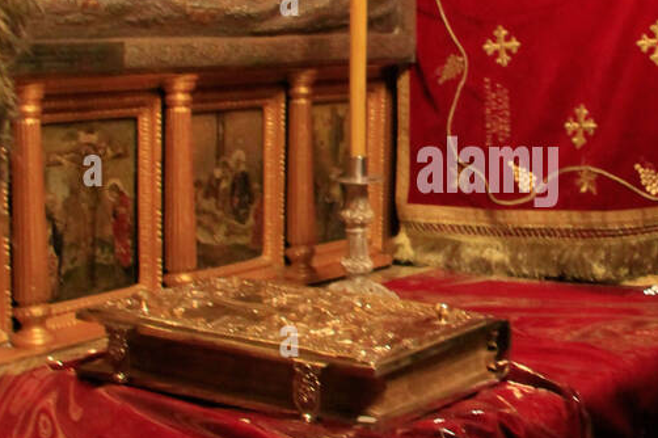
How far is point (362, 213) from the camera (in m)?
2.080
